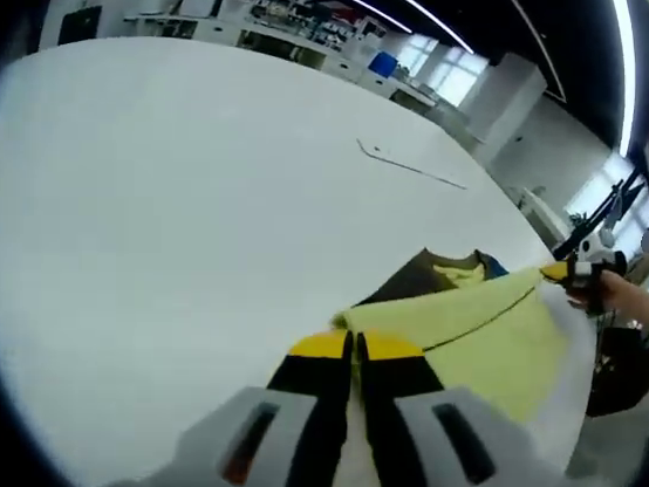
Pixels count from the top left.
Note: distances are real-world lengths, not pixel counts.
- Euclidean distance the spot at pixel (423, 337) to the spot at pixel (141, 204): 226 mm
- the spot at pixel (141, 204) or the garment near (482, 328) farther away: The garment near (482, 328)
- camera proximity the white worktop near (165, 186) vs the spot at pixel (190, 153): The white worktop near (165, 186)
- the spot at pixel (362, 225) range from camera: 243 mm
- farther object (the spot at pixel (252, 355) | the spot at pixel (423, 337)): The spot at pixel (423, 337)
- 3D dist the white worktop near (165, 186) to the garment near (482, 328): 308 mm
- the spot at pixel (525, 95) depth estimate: 2656 mm
